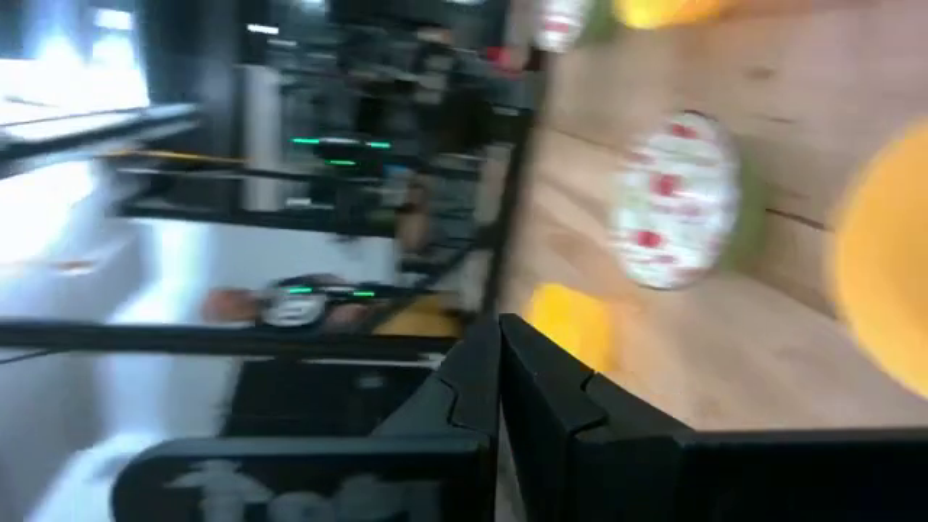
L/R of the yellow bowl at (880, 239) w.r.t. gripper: Right.
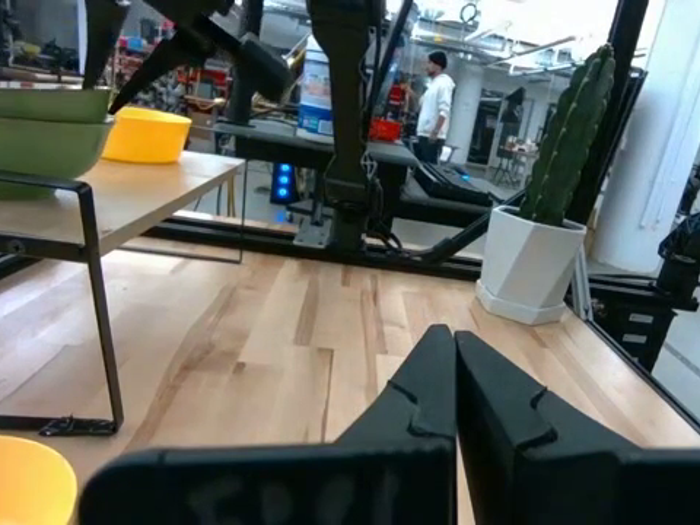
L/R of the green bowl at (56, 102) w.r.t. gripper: Left.
